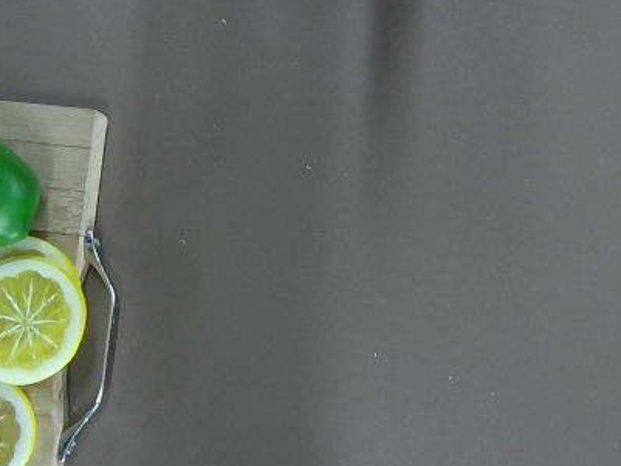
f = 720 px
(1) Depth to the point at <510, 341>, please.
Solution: The point at <510, 341> sits about 365 mm away.
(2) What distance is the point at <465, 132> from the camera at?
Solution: The depth is 369 mm.
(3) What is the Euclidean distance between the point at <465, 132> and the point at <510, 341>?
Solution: Looks like 109 mm.
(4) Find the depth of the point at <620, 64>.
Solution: 365 mm from the camera.
